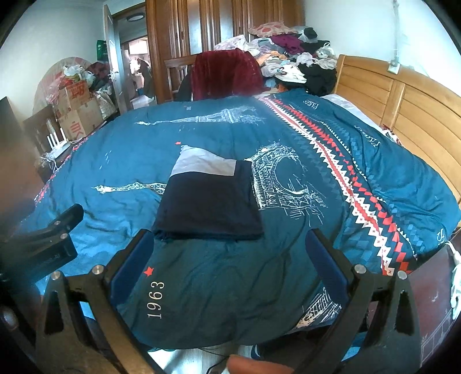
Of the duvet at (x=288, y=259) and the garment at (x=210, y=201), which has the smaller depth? That's the duvet.
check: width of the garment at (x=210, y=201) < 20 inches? yes
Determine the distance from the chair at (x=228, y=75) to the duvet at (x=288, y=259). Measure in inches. About 61.7 inches.
